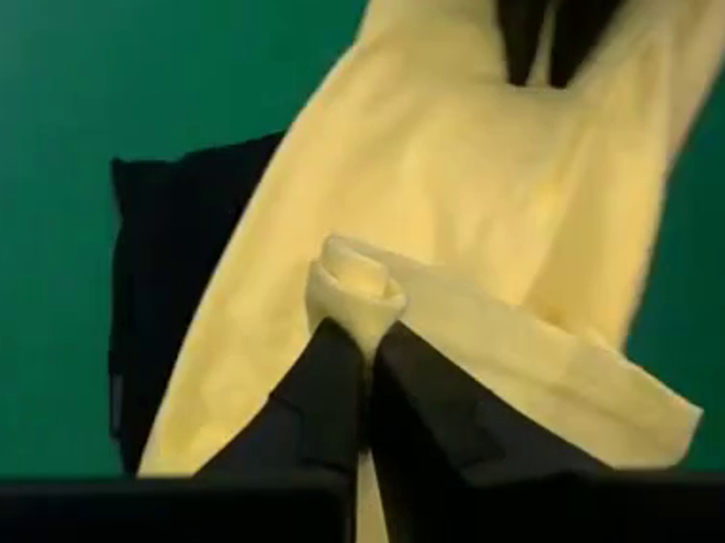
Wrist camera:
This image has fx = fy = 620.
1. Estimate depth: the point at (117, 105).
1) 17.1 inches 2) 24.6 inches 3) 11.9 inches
3) 11.9 inches
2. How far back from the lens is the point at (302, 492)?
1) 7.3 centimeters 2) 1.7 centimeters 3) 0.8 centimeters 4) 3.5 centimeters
4) 3.5 centimeters
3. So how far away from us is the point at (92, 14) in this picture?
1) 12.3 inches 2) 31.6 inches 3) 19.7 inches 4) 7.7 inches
1) 12.3 inches
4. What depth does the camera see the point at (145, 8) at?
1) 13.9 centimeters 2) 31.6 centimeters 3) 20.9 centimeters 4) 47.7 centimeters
2) 31.6 centimeters
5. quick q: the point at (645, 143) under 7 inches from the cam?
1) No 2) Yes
1) No
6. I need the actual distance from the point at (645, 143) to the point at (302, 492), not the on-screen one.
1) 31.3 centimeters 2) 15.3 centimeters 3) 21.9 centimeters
1) 31.3 centimeters
